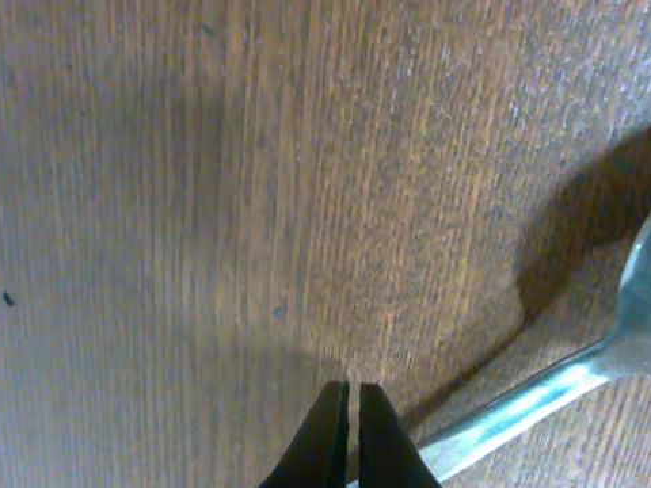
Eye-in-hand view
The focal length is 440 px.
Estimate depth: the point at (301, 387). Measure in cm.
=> 11cm
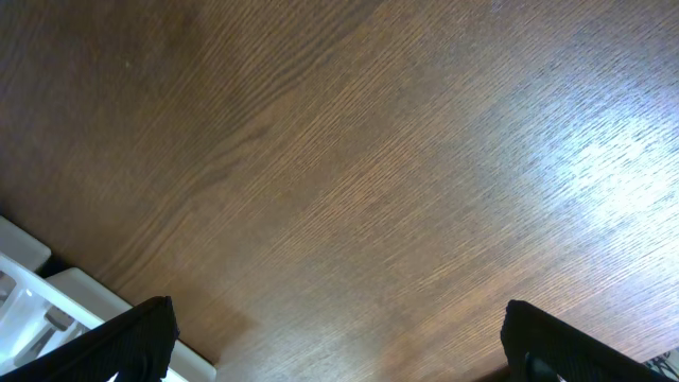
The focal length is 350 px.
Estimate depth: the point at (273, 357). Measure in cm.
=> 36cm
